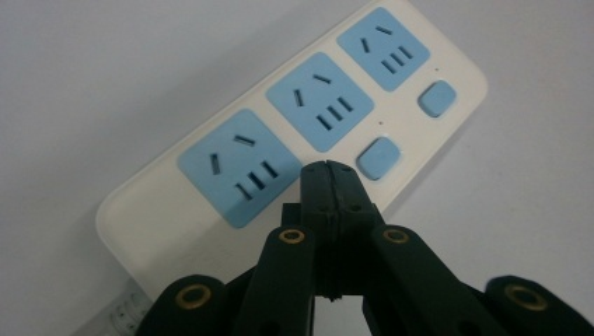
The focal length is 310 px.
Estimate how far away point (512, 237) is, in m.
0.16
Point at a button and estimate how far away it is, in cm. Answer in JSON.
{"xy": [378, 156], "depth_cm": 12.3}
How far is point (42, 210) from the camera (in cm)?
12.8
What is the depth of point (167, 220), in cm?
10.6
